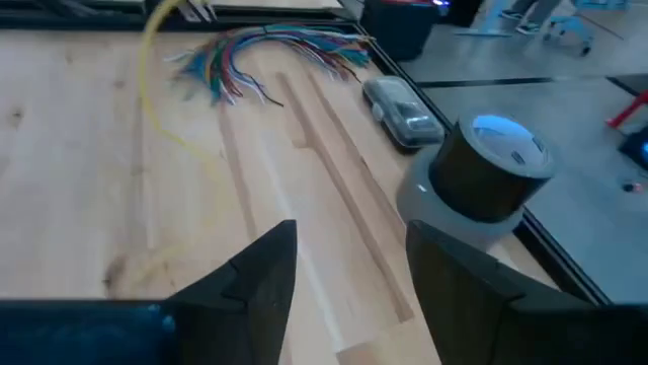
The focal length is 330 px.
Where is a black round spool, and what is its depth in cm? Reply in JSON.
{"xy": [491, 167], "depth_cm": 29.4}
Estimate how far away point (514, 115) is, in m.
2.11
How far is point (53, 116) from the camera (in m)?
0.38
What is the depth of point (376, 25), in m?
1.93
